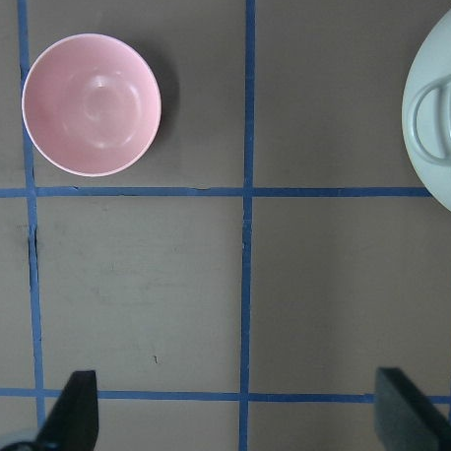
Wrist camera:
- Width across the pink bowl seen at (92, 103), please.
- That'd be about 13.4 centimeters.
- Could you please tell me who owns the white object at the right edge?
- I'm sorry, but I can't tell who owns it from the photo.
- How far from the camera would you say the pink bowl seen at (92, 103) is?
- 48.1 centimeters or so.
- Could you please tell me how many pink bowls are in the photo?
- There is one pink bowl.
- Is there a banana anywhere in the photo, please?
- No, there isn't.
